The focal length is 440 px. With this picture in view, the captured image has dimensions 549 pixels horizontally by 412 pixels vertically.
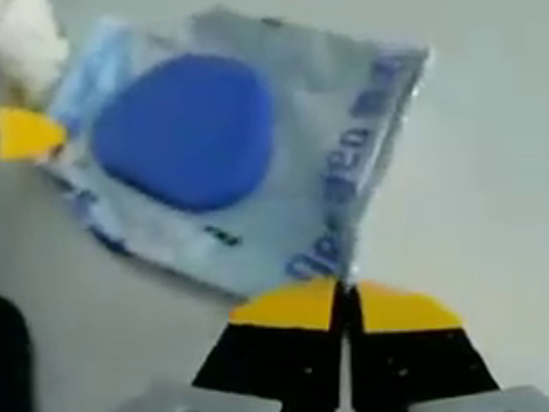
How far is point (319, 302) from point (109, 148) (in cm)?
14.1

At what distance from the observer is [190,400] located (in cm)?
6.8

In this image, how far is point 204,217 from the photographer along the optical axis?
0.533 feet

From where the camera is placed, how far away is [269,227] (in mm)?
150

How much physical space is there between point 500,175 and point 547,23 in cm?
7.5

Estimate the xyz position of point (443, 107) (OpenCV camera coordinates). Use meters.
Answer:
(0.062, -0.034, 0.149)

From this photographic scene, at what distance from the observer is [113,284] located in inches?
6.90

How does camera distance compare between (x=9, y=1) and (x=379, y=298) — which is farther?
(x=9, y=1)

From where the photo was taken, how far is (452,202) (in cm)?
13.2

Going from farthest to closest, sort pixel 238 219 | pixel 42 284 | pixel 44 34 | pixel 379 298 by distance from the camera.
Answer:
pixel 44 34 → pixel 42 284 → pixel 238 219 → pixel 379 298

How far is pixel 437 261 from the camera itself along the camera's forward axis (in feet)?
0.412

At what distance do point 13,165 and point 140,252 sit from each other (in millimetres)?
159

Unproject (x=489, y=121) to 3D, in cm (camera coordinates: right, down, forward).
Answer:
(7.4, -2.7, 13.7)

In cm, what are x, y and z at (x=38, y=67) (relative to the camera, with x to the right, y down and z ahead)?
(-14.4, -7.2, 22.8)

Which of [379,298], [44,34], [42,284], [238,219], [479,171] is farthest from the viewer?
[44,34]

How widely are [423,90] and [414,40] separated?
29 millimetres

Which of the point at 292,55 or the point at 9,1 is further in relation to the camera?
the point at 9,1

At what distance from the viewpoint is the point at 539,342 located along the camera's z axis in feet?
0.331

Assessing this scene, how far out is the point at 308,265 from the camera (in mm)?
138

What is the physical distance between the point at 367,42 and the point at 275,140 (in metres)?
0.052

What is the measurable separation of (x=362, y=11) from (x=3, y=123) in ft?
0.632

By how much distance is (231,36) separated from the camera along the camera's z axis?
0.199 metres

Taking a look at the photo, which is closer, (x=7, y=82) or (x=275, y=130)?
(x=275, y=130)
